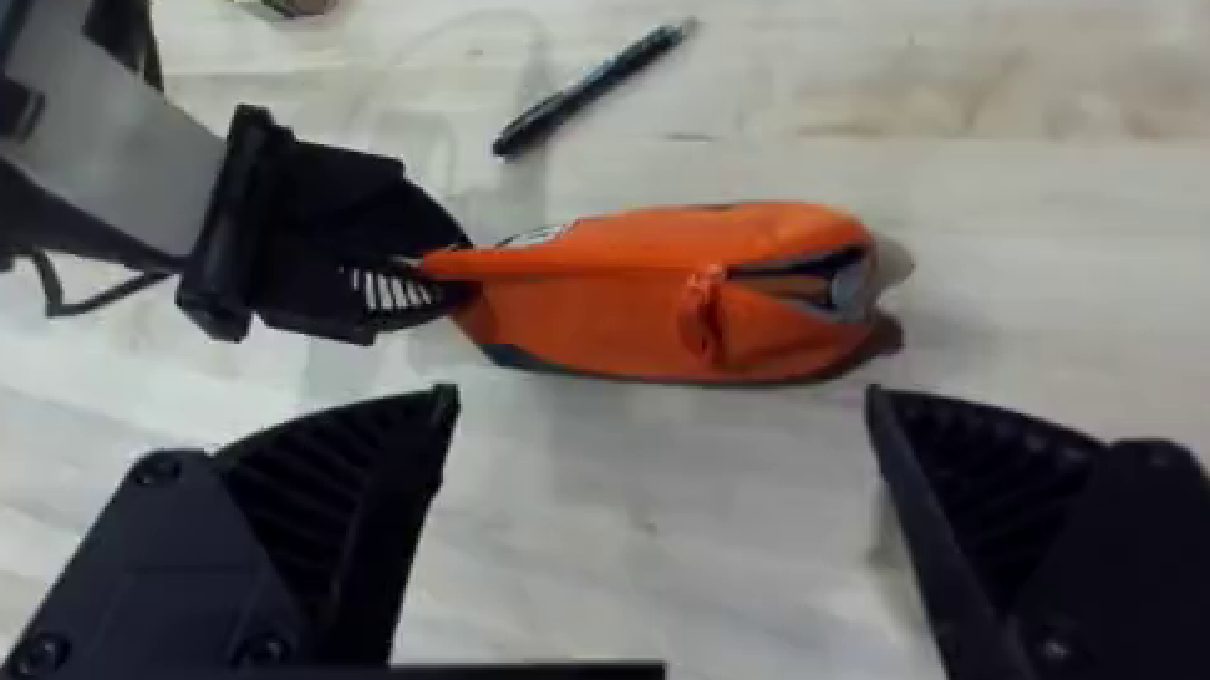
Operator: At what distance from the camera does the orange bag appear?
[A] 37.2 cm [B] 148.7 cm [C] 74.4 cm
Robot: [A] 37.2 cm
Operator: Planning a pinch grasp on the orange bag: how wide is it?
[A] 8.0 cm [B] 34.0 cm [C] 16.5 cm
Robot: [A] 8.0 cm
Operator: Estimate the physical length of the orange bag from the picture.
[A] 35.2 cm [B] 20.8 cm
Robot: [B] 20.8 cm
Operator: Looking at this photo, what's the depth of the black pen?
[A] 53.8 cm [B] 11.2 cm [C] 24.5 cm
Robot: [A] 53.8 cm
